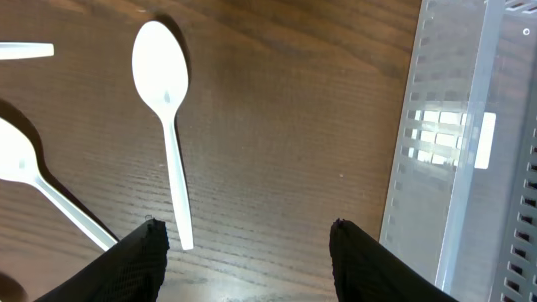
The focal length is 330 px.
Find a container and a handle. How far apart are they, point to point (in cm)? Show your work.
Container: at (473, 226), depth: about 26.5 cm
Handle: at (175, 166), depth: about 24.3 cm
Difference across the image: about 24.6 cm
Depth difference = 26.5 - 24.3 = 2.2 cm
Distance = sqrt(difference across the image^2 + depth difference^2) = sqrt(24.6^2 + 2.2^2) = 24.7 cm
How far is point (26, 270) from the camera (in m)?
0.241
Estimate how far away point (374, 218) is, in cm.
26.0
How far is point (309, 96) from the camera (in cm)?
24.7
